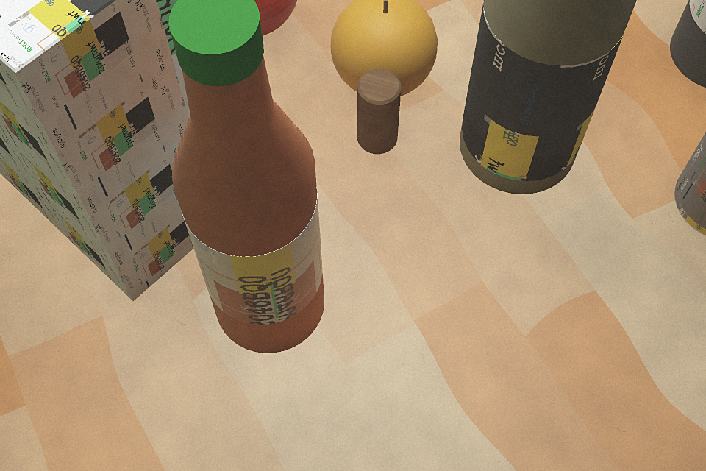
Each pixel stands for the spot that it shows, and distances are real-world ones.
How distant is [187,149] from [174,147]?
0.09m

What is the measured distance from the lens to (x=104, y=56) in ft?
1.20

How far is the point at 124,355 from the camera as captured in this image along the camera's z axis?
0.50 meters

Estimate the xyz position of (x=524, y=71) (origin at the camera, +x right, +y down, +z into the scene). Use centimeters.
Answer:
(8.3, -7.9, 44.9)

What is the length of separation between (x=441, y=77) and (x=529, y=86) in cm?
13.4

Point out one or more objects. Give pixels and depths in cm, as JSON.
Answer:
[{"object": "bottle", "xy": [245, 181], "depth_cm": 36.0}]

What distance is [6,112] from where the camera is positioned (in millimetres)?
400

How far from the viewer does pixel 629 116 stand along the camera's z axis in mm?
570

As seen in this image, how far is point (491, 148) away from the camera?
0.52m

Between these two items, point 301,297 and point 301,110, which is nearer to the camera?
point 301,297

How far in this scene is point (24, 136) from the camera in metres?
0.41

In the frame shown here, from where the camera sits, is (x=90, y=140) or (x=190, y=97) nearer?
(x=190, y=97)

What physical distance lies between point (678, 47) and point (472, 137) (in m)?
0.16

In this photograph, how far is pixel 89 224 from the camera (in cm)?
44.2

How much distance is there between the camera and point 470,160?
54.5 centimetres

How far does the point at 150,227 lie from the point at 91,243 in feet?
0.11

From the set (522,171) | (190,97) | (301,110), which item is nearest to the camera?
(190,97)

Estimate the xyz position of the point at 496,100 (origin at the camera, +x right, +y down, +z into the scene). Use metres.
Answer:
(0.074, -0.070, 0.481)
